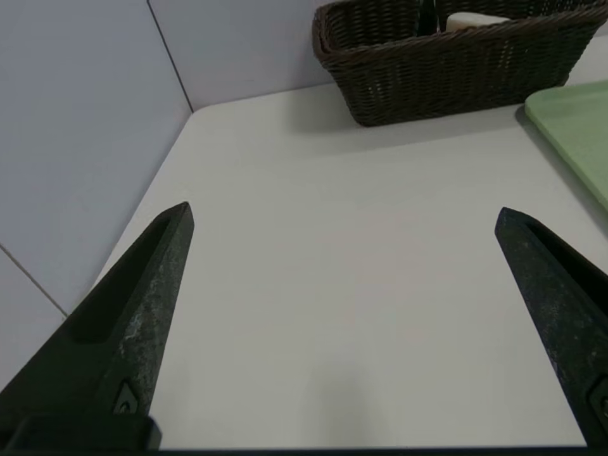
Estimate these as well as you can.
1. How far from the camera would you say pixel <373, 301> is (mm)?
290
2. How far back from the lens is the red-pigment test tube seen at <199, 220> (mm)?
Not in frame.
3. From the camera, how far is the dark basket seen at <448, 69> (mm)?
407
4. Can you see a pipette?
No.
